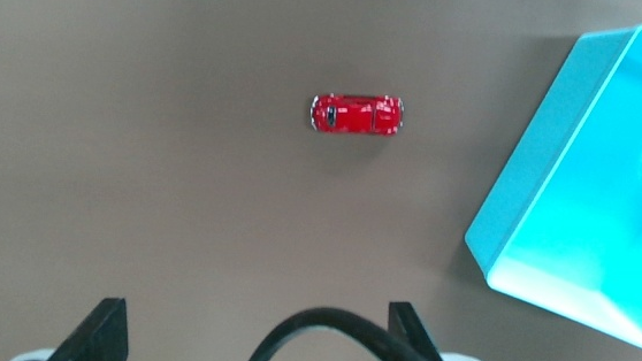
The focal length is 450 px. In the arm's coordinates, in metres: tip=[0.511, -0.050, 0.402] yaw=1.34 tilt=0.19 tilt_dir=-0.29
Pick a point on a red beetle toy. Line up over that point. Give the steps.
Red beetle toy: pixel (335, 112)
Where the gripper would land: (280, 105)
Gap right in the image ≈ 0.058 m
Gap up in the image ≈ 0.000 m
Image right, in the arm's axes = (cos(yaw), sin(yaw)) = (cos(1.34), sin(1.34)) = (0.229, 0.973)
Image up, in the arm's axes = (-sin(yaw), cos(yaw)) = (-0.973, 0.229)
Move = gap right × image right + gap up × image up = 0.058 × (0.229, 0.973) + 0.000 × (-0.973, 0.229) = (0.013, 0.056) m
Goal = tip + move = (0.511, -0.050) + (0.013, 0.056) = (0.524, 0.006) m
Distance to move = √(0.013² + 0.056²) = 0.057 m
Lined up before the move (within 0.02 m)? 0.057 ≥ 0.02, so no
